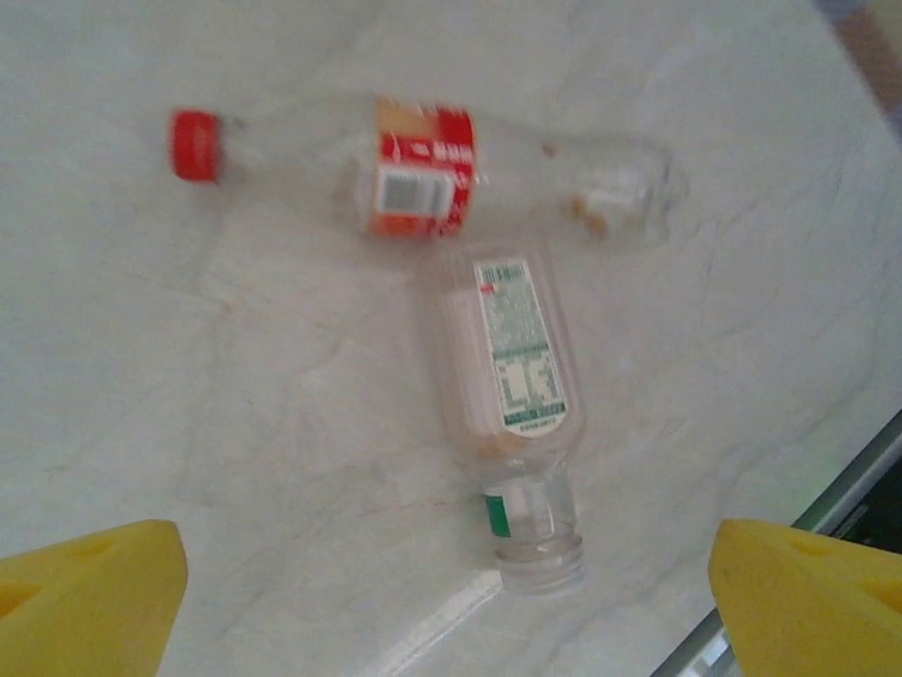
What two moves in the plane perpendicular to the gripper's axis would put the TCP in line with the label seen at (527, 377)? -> Right 36 millimetres, then down 46 millimetres
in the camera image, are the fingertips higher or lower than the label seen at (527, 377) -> Lower
